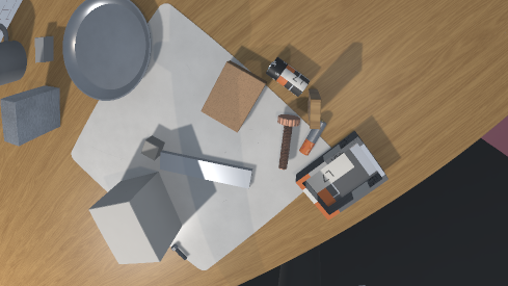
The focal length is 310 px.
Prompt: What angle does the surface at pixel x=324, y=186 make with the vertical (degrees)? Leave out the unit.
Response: 90

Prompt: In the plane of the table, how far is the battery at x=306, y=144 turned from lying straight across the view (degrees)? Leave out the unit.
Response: 64

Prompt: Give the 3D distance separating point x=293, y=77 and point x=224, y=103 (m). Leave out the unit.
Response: 0.093

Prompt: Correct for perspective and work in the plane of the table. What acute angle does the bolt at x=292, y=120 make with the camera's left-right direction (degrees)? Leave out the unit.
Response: 85

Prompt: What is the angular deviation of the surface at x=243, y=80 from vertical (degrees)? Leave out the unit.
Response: 90

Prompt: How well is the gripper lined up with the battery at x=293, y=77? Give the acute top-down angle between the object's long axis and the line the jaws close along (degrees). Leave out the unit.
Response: 33

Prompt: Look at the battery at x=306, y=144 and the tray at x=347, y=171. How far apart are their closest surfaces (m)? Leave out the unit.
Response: 0.014

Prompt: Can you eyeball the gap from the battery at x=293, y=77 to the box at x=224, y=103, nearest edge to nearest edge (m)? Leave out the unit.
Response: 0.009

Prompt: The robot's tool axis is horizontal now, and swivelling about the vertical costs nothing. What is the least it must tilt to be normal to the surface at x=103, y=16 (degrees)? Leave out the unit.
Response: 90

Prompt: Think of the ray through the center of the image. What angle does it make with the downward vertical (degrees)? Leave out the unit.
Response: 21

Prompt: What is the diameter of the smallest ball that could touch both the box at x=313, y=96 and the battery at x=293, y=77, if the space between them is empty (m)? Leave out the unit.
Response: 0.006

